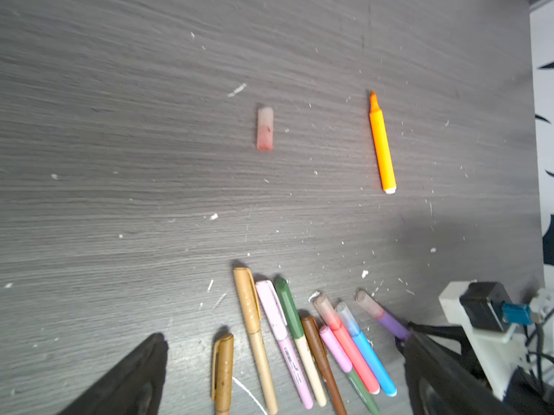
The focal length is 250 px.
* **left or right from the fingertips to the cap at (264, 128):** left
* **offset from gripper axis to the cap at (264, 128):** left 1 centimeter, then up 5 centimeters
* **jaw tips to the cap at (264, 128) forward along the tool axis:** 18 centimeters
